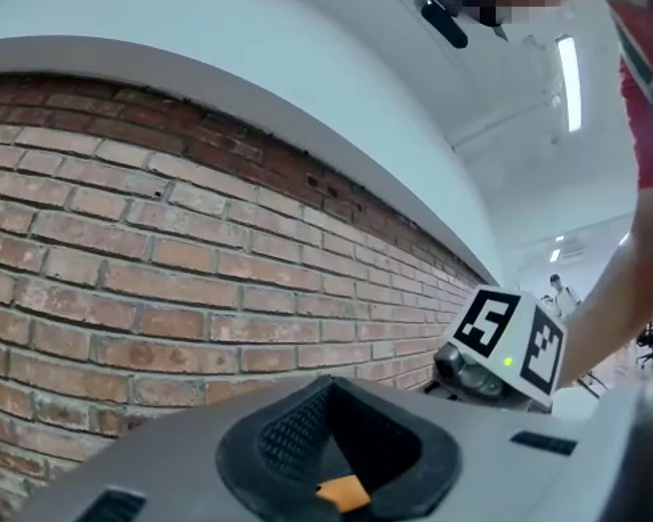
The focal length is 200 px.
From this vantage point, how far off is the surface at (261, 304) (cm)? Number only. 38.8
Is the distance from the camera to the surface at (264, 362) greater than the distance to the surface at (384, 201)? No
Report the point-to-point distance between the surface at (384, 201) and the surface at (264, 362). (Unit: cm) Number only. 67.5
Kindly provide the distance between the surface at (160, 164) and the surface at (224, 188). (Unit: cm) Number only. 14.4
what's the real distance the surface at (504, 251) to the surface at (261, 304)
(Unit: cm) Number only. 358.4
How far does the camera sit from the surface at (160, 164) (cm)? Number only. 32.5
